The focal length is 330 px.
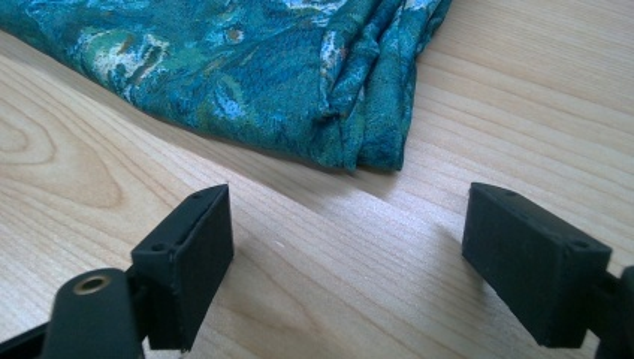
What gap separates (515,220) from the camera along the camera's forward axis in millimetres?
70

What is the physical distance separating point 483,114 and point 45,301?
0.166 metres

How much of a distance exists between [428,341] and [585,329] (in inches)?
1.57

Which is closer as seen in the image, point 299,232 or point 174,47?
point 299,232

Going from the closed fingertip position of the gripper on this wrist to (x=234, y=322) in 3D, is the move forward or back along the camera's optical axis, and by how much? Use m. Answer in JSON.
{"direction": "back", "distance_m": 0.018}

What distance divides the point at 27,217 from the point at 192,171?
0.057 metres

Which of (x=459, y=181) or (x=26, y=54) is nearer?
(x=459, y=181)

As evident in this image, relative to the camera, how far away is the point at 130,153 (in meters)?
0.124

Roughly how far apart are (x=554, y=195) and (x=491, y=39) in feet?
0.273

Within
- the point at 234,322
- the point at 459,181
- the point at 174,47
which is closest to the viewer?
the point at 234,322

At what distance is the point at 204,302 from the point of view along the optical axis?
0.071 m

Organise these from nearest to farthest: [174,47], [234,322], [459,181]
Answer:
[234,322] < [459,181] < [174,47]

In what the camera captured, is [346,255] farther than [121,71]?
No

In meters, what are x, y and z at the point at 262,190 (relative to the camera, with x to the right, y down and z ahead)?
(-0.019, 0.004, 0.115)

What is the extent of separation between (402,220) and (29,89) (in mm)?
167

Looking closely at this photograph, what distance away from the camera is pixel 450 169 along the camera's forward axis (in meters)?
0.119

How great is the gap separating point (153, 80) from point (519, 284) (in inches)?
5.28

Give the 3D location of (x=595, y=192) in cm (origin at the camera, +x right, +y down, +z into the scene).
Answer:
(9.8, 0.5, 11.3)

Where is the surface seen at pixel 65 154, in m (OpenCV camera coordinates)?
(-0.097, -0.009, 0.124)

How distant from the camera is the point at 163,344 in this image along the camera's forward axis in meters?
0.063

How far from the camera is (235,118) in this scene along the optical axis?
10.8 cm

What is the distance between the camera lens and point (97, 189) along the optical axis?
11.7 centimetres

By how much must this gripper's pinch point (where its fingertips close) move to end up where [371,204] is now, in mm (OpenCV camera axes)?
(10, 2, 0)

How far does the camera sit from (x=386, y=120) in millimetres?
104

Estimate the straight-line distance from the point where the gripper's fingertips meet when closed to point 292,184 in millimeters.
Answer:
19

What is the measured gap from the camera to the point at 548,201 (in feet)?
0.367

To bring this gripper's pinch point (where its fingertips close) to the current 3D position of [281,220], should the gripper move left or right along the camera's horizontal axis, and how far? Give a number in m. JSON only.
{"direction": "left", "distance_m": 0.020}
